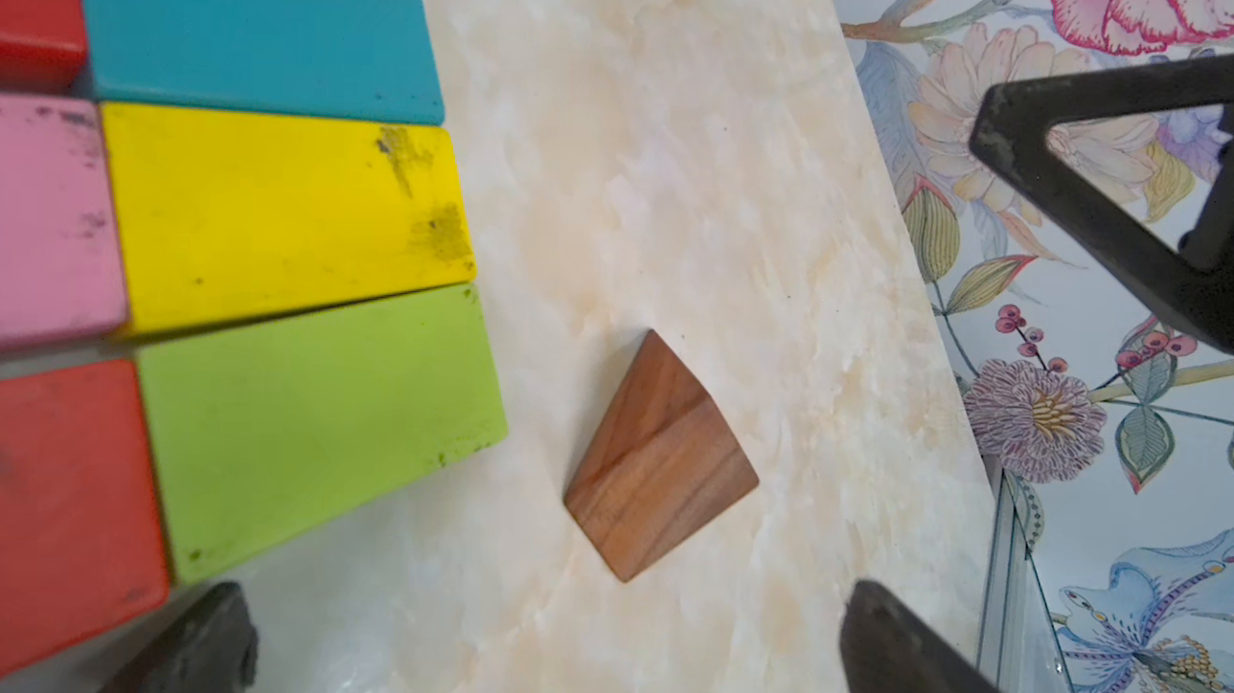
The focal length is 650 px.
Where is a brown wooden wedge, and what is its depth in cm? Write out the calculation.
Location: (660, 458)
Edge pixels: (567, 510), (713, 401)
Size in pixels = √((713 - 567)² + (510 - 401)²) = 182 px
True size ≈ 4.2 cm
Depth = focal length × true size / size in pixels = 650 × 4.2 / 182 = 15.0 cm
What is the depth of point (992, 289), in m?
0.451
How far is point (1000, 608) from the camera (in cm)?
39.7
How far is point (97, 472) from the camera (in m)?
0.077
